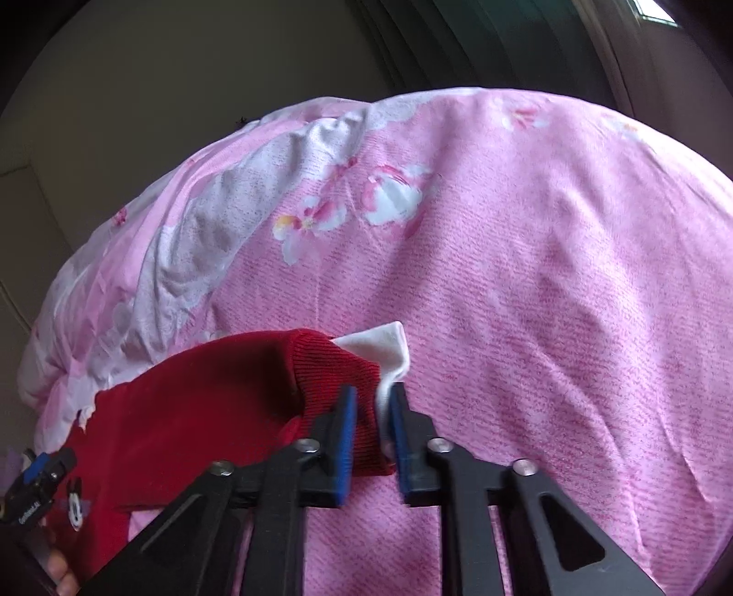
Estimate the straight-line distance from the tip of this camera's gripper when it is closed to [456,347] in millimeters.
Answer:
46

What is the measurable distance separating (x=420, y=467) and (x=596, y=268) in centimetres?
12.7

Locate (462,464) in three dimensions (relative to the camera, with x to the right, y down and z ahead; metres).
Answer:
(0.025, 0.040, 0.064)

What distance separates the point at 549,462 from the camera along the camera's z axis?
85 millimetres

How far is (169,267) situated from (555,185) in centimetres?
35.2

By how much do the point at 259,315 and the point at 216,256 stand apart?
10.4 centimetres

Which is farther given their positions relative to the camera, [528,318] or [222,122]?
[222,122]

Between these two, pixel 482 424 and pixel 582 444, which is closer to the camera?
pixel 582 444

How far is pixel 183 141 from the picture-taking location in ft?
4.73

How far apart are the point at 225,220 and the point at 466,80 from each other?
4.966ft

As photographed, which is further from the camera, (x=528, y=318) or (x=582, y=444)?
(x=528, y=318)

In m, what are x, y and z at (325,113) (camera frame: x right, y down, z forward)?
(-0.076, -0.344, 0.389)

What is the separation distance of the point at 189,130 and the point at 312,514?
7.674 feet

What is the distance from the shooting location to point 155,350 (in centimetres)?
26.1

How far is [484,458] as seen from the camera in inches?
4.08

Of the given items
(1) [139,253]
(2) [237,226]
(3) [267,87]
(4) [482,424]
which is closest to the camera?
(4) [482,424]

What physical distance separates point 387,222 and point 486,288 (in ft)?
0.27

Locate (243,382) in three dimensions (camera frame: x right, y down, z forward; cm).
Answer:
(-7.8, 4.2, 15.8)

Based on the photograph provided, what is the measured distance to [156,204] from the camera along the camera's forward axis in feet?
1.07

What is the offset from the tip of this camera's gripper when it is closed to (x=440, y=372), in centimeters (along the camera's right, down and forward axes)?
(3.3, -0.8, 0.4)

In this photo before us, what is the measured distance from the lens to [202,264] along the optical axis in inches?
9.78

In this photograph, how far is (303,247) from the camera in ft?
0.63

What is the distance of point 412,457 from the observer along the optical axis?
0.232ft

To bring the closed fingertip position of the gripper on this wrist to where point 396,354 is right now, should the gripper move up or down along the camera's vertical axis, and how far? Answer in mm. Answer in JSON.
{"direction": "up", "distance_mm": 19}

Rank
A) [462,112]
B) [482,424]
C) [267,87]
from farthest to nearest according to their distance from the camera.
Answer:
[267,87] → [462,112] → [482,424]

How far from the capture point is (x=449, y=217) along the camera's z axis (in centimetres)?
15.5

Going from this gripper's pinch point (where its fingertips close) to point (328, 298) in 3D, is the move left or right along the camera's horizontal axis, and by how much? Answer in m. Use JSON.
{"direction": "left", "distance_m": 0.028}
